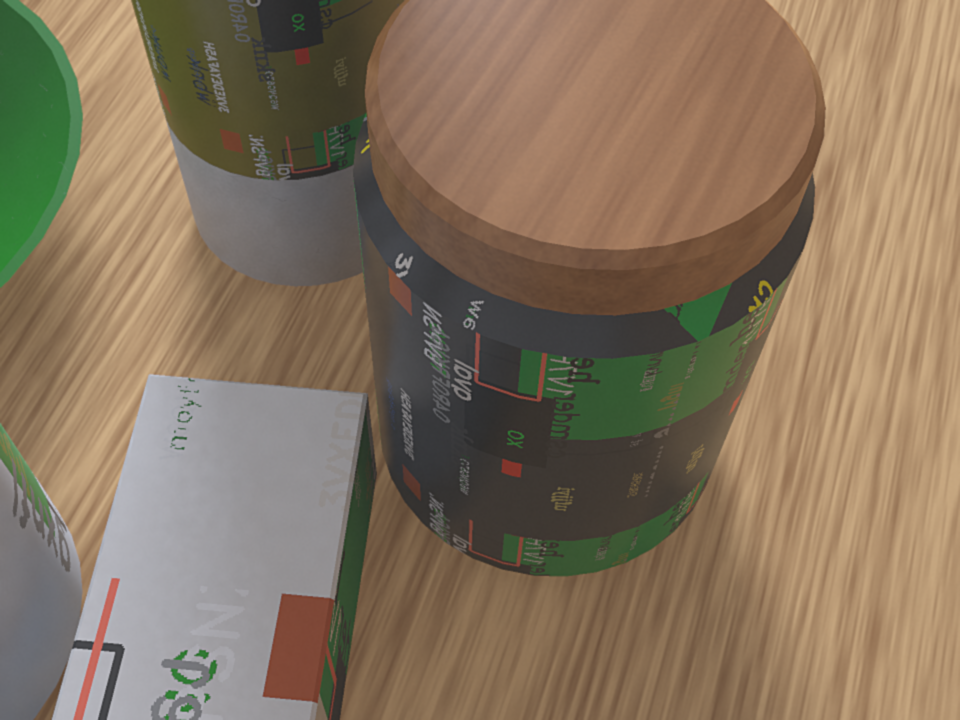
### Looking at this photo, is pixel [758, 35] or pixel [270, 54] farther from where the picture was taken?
pixel [270, 54]

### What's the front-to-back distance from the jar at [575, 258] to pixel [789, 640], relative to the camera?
roughly 8.6 centimeters

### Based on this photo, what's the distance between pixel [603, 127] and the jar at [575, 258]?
roughly 2.4 centimeters

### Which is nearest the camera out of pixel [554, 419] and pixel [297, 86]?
pixel [554, 419]

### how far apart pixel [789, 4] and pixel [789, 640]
roughly 19.9 centimeters

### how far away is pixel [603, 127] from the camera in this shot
roughly 17.5 centimeters

